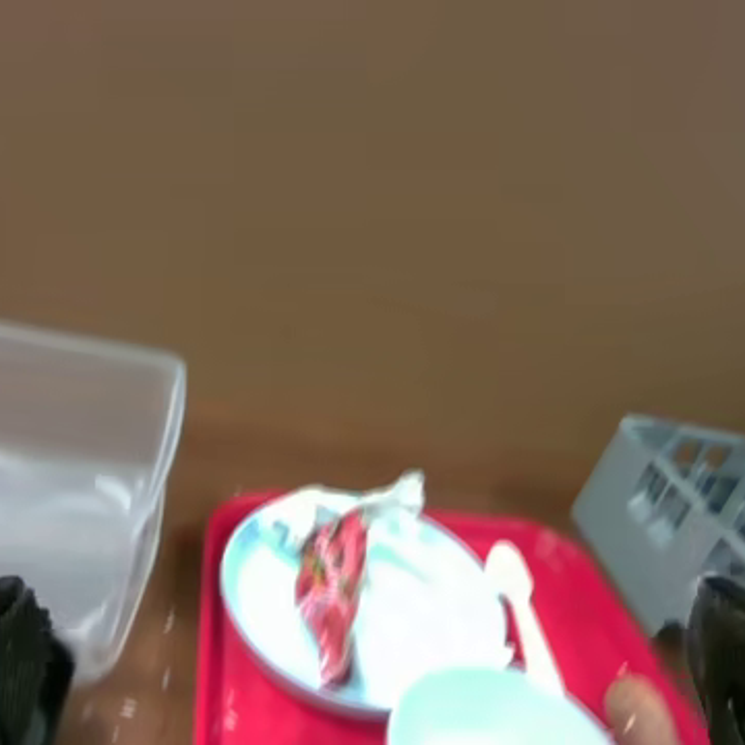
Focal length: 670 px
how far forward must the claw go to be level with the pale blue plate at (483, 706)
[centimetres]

16.3 centimetres

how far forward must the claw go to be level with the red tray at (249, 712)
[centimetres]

16.5 centimetres

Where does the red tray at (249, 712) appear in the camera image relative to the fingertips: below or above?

below

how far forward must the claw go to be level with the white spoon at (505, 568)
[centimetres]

31.7 centimetres

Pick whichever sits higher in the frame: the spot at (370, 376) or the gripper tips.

the spot at (370, 376)

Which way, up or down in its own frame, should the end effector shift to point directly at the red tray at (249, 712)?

down

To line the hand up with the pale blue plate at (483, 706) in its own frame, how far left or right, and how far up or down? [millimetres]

60 millimetres right and 233 millimetres down

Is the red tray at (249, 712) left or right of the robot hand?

left

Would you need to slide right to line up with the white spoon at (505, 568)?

yes

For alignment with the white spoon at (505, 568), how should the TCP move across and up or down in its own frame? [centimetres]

10.4 centimetres right and 27.9 centimetres down

